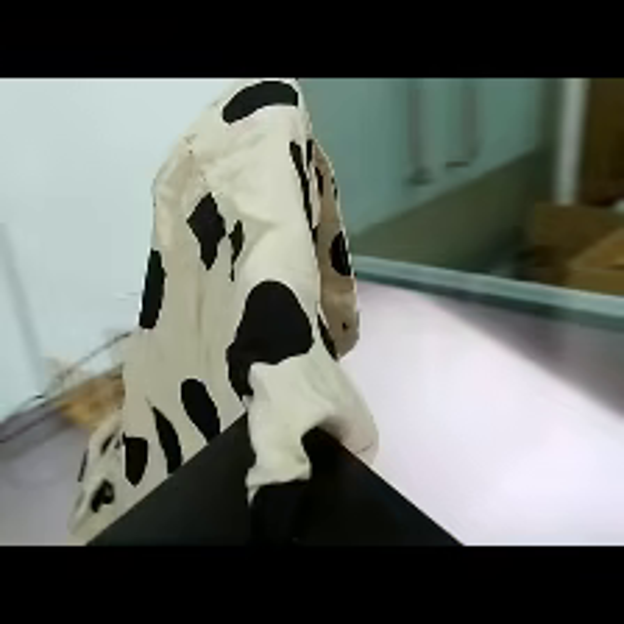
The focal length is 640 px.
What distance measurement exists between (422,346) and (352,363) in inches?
4.51

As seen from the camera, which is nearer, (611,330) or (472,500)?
(472,500)

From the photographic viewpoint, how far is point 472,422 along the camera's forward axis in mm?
798

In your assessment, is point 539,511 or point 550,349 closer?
point 539,511

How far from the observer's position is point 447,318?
108.5 cm

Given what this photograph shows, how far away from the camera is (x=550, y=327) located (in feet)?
3.217

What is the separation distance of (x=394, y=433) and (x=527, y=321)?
0.358 meters

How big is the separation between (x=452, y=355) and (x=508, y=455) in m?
0.265

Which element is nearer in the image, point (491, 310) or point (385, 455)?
point (385, 455)

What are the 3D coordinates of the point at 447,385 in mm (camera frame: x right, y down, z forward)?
(245, 56, 890)

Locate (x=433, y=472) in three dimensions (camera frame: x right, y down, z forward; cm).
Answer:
(18.3, 14.3, 72.3)

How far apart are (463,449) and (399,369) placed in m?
0.231

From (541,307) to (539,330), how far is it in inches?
2.17

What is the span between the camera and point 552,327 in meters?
0.979

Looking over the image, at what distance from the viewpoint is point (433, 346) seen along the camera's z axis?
1004 mm

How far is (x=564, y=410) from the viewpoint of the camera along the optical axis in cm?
78.2

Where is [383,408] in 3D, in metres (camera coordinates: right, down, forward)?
(0.152, 0.085, 0.869)

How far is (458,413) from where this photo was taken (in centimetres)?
82.0

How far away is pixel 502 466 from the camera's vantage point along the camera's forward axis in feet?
2.323

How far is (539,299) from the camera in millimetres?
1021

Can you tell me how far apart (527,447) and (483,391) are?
136 mm
